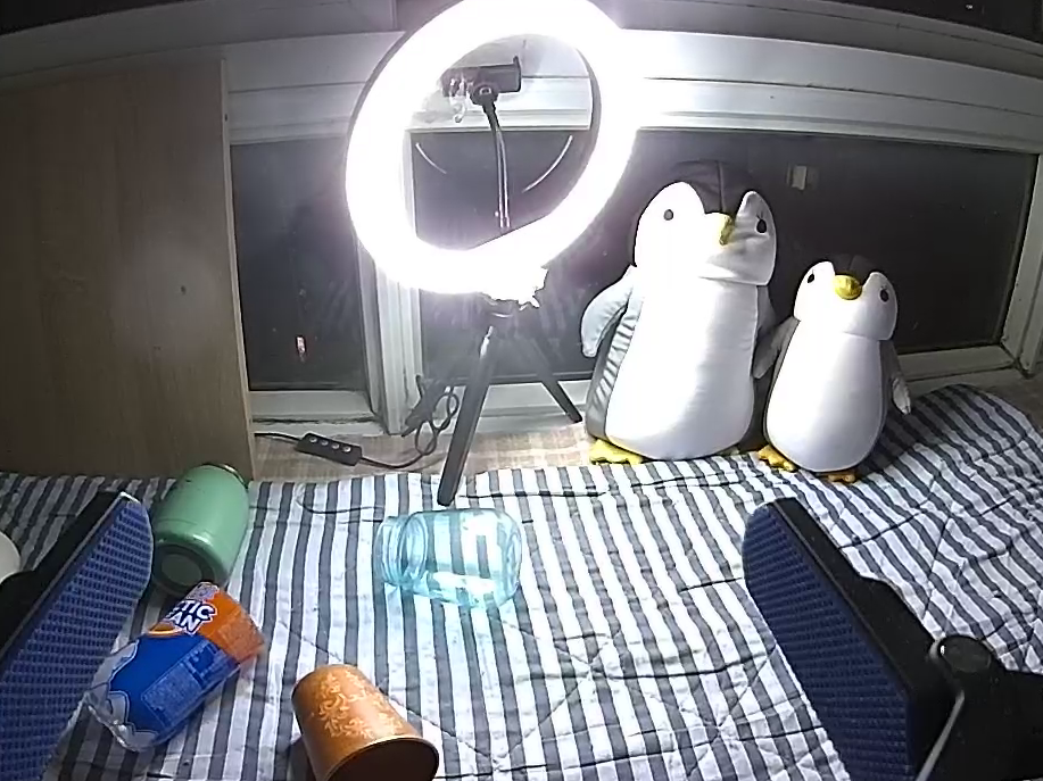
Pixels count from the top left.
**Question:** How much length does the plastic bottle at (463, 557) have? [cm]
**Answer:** 11.5 centimeters

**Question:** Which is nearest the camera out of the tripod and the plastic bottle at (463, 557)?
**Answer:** the plastic bottle

